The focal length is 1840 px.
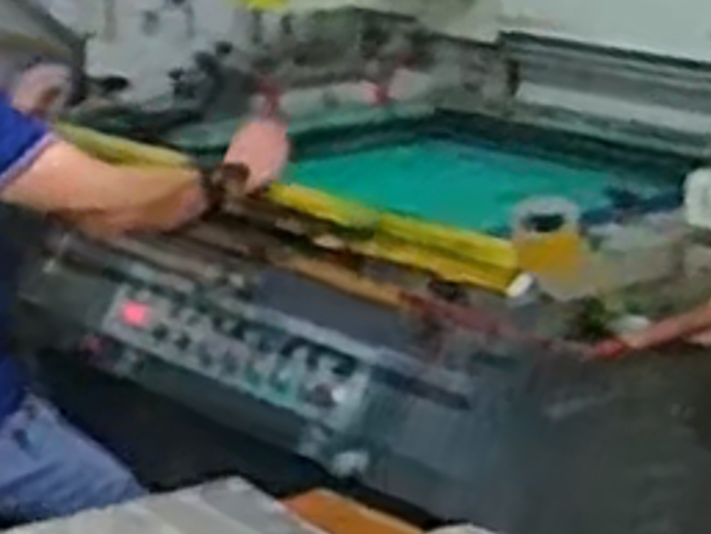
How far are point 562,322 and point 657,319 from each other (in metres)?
0.138

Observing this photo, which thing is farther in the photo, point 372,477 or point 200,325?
point 200,325

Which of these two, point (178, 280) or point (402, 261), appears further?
point (178, 280)

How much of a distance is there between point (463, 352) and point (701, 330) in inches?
12.55

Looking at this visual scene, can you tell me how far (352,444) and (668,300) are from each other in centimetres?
50.3

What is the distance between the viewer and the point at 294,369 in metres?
2.787

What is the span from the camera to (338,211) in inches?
100.41

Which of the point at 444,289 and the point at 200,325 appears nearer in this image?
the point at 444,289

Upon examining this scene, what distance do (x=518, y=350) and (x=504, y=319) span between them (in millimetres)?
44

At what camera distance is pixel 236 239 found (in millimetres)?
2683

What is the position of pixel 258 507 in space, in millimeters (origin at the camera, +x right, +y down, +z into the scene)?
(-124, 309, 2344)

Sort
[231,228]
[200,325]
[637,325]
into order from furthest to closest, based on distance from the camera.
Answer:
[200,325], [231,228], [637,325]

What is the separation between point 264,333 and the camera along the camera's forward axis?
2840 mm

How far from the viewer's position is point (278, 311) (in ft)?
9.216

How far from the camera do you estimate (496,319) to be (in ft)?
7.912

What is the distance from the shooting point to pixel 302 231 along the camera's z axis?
8.665 ft

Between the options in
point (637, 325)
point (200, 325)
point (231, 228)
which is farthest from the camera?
point (200, 325)

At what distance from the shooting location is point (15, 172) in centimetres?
239.2

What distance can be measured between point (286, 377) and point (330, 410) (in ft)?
0.442

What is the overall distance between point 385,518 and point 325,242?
0.399 meters

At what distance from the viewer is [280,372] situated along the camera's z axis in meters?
2.811

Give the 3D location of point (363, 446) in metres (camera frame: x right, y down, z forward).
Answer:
(0.012, 0.257, 2.618)

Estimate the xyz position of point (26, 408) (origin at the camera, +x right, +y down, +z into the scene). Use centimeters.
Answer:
(-48.0, 20.6, 266.1)
